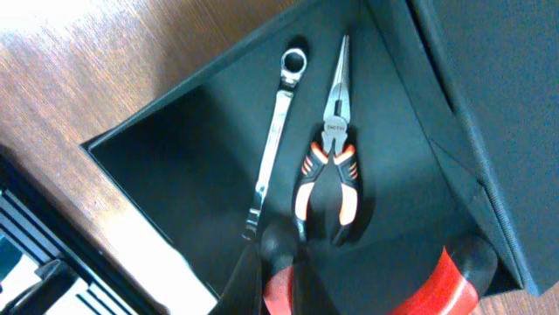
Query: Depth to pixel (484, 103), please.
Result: about 12.6cm
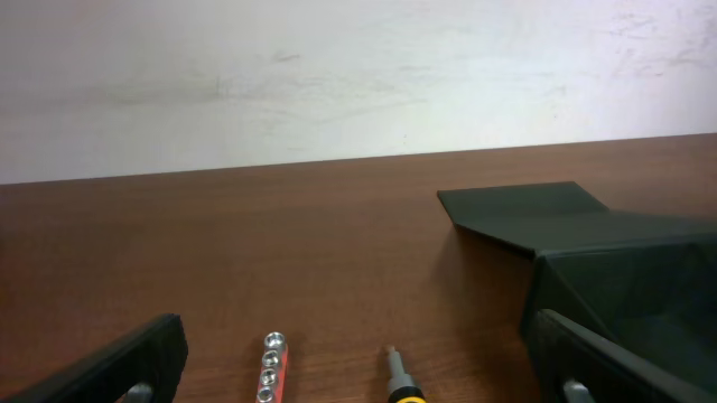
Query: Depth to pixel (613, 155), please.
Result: about 62.6cm
